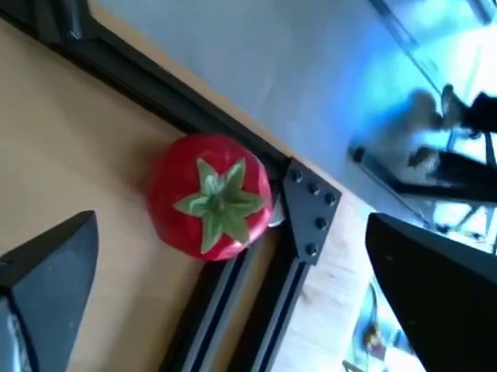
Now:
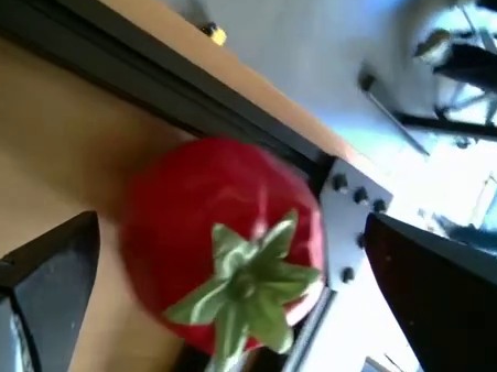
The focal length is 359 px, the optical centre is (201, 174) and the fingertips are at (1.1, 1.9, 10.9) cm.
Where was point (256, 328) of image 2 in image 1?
[227, 228]
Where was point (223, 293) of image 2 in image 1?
[206, 205]
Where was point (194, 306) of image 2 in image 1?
[190, 203]
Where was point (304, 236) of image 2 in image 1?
[254, 177]
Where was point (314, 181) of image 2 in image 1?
[278, 174]
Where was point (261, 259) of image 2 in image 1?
[227, 189]
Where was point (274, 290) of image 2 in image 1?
[237, 208]
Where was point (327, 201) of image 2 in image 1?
[288, 188]
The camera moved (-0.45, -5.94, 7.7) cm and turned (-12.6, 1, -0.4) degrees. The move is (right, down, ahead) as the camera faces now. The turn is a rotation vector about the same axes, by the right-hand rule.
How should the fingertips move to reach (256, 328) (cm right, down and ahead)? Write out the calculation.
Same point in image 1: (227, 228)
Lens distortion: small
With the camera's turn undone = (227, 228) rotated by (12.6, -1, 0.4) degrees = (220, 149)
Shift in y = 149 - 328 = -179 px
Pixels from centre = 149 - 174 = -25 px
Depth = (focal length * move down - pixels from centre * move ahead) / shift = (359 * (-5.94) - (-25) * 7.7) / (-179) = (-2132.46 - (-192.5)) / (-179) = -1939.96 / (-179) = 10.8 cm
Right of the camera = (x - centre x) * depth / focal length = (256 - 201) * 10.8 / 359 = 1.7 cm
Down from the camera = (y - centre y) * depth / focal length = (328 - 174) * 10.8 / 359 = 4.6 cm
Offset = (right, down, depth) - fingertips = (1.7, 4.6, 10.8) - (1.1, 1.9, 10.9) = (0.6, 2.7, -0.1) cm
Is that point where the fingertips would close? no
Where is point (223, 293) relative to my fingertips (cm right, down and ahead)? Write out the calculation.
Same point in image 1: (206, 205)
Lens distortion: small
With the camera's turn undone = (206, 205) rotated by (12.6, -1, 0.4) degrees = (200, 126)
Shift in y = 126 - 293 = -167 px
Pixels from centre = 126 - 174 = -48 px
Depth = (focal length * move down - pixels from centre * move ahead) / shift = (359 * (-5.94) - (-48) * 7.7) / (-167) = (-2132.46 - (-369.6)) / (-167) = -1762.86 / (-167) = 10.6 cm
Right of the camera = (x - centre x) * depth / focal length = (223 - 201) * 10.6 / 359 = 0.6 cm
Down from the camera = (y - centre y) * depth / focal length = (293 - 174) * 10.6 / 359 = 3.5 cm
Offset = (right, down, depth) - fingertips = (0.6, 3.5, 10.6) - (1.1, 1.9, 10.9) = (-0.5, 1.6, -0.3) cm
Is that point where the fingertips would close? maybe
